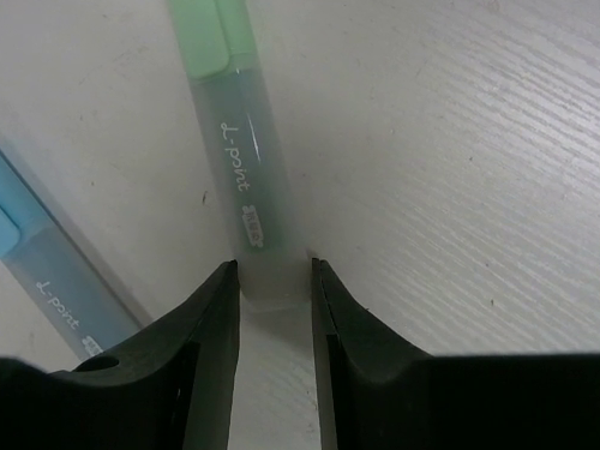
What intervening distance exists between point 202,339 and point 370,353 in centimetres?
3.1

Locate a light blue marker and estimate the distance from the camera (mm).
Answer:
(28, 247), 164 mm

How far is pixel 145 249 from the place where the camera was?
0.554ft

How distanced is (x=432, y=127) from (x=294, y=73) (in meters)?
0.046

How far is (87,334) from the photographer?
6.44 inches

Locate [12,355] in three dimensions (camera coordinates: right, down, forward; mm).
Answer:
(-116, 53, 190)

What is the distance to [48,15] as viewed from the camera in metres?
0.163

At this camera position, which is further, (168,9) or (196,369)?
(168,9)

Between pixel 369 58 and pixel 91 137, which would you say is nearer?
pixel 369 58

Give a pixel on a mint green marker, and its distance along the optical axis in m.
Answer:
(232, 147), 0.144 m

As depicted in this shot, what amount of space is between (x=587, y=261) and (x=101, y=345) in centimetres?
15.7

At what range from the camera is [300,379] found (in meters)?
0.164

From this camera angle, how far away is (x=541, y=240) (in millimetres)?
139

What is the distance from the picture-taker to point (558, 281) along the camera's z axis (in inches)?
5.52

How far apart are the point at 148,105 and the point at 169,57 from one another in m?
0.018

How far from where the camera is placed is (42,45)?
165 millimetres

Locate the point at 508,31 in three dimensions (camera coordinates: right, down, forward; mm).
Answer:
(59, -55, 132)

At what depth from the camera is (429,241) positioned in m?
0.147

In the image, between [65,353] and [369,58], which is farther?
[65,353]
